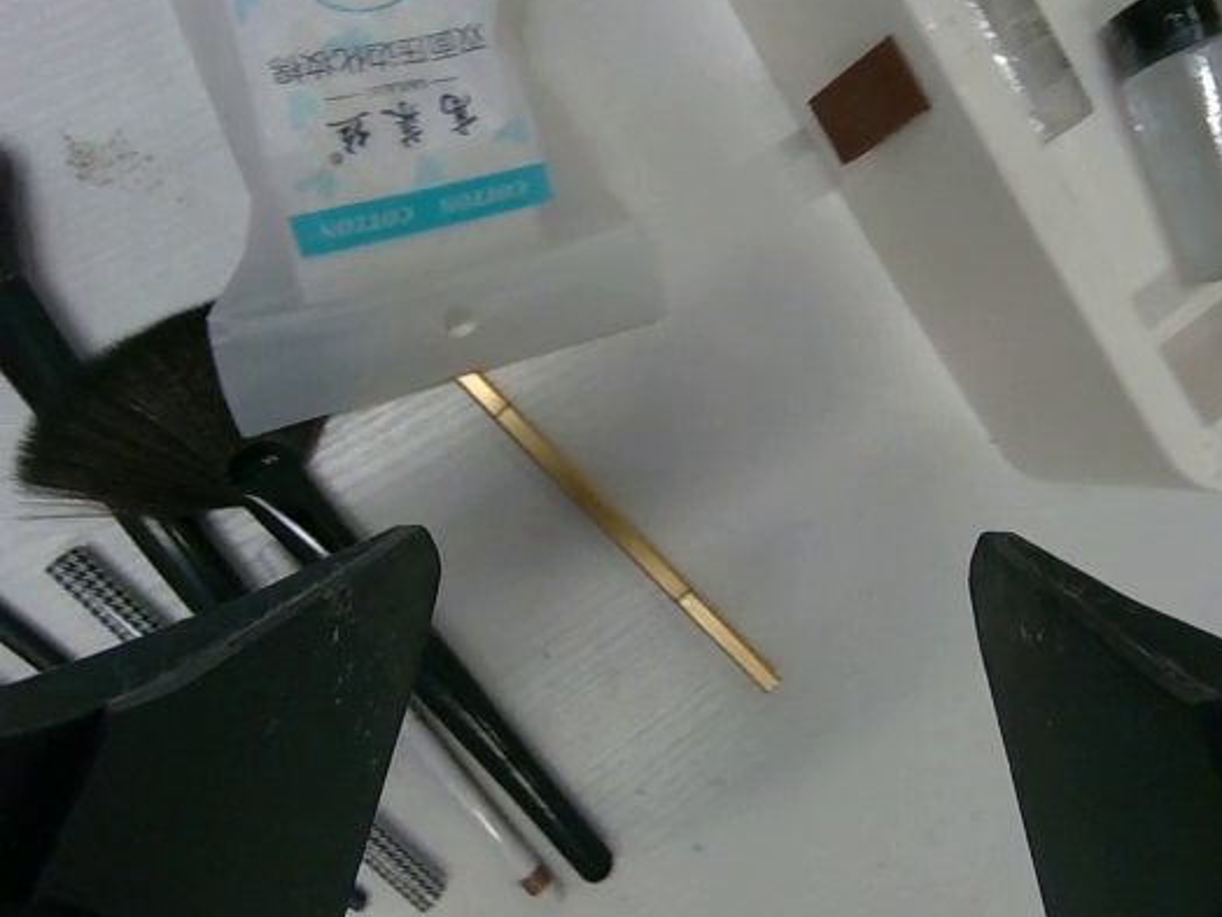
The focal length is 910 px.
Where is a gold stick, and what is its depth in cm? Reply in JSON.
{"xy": [584, 498], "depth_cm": 25.6}
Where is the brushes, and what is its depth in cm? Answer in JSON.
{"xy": [138, 439], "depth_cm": 21.2}
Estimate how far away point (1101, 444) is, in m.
0.247
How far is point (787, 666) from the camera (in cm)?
27.6
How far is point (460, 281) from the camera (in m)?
0.227
